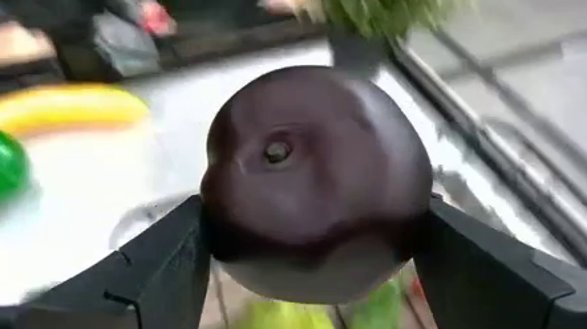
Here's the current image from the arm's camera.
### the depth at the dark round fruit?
approximately 3.6 in

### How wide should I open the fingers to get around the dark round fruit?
approximately 2.0 in

